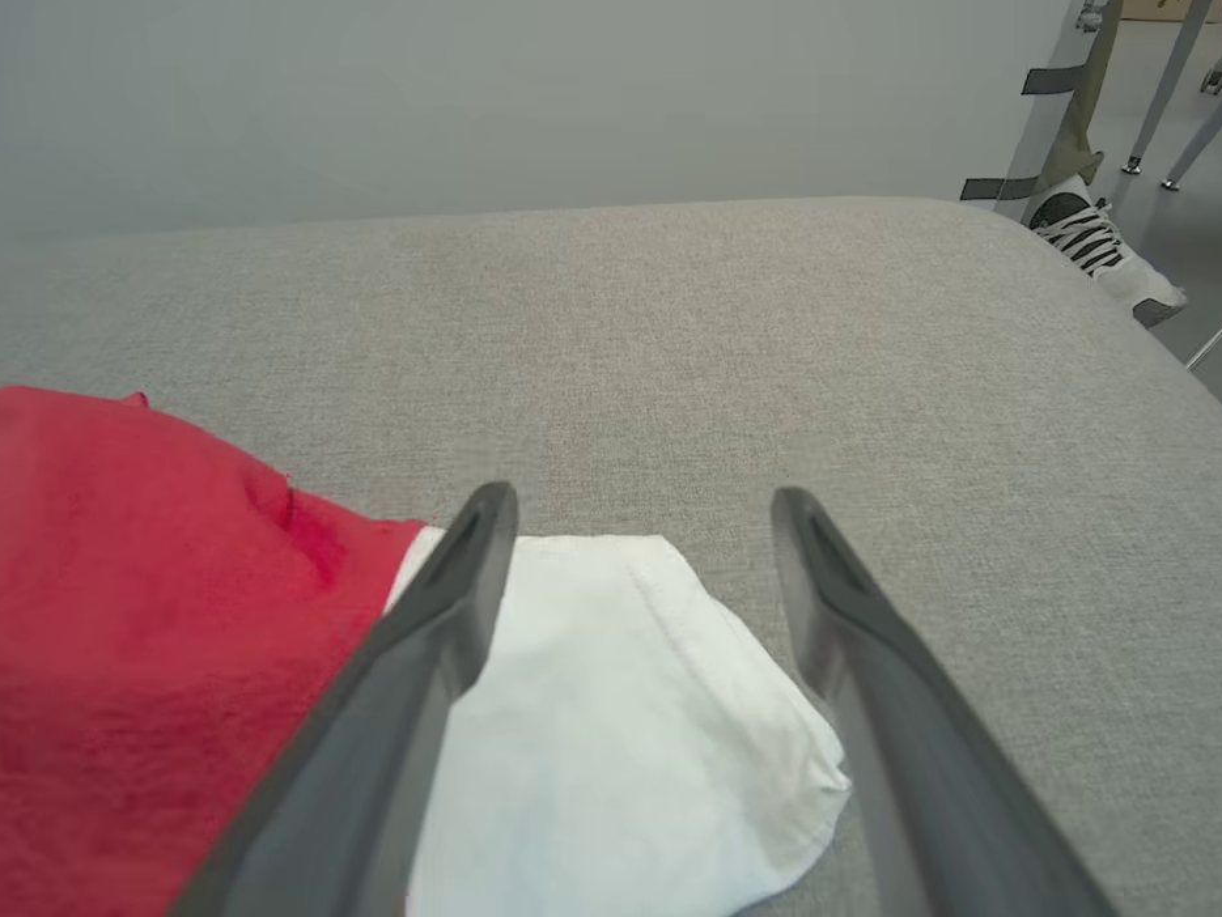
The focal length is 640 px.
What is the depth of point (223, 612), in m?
0.165
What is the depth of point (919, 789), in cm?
6.2
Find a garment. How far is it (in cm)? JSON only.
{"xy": [641, 790], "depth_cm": 15.8}
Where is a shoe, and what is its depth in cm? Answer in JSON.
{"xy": [1072, 225], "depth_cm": 74.7}
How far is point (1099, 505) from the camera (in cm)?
23.2
